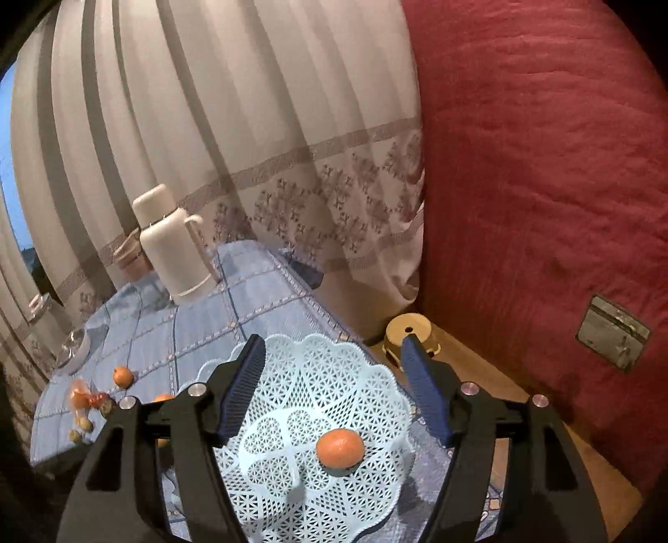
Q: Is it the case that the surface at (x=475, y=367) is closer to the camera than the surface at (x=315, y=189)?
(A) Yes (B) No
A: (B)
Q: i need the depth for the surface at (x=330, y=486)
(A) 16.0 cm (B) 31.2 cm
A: (A)
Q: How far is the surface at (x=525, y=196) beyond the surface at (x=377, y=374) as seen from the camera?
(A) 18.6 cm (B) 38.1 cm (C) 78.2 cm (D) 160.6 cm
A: (B)
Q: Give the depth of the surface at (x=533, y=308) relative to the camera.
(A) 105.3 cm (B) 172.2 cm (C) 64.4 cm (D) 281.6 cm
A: (C)
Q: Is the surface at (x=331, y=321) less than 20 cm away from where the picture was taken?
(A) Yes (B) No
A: (B)
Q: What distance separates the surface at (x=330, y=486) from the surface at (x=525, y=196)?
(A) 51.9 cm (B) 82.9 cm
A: (B)
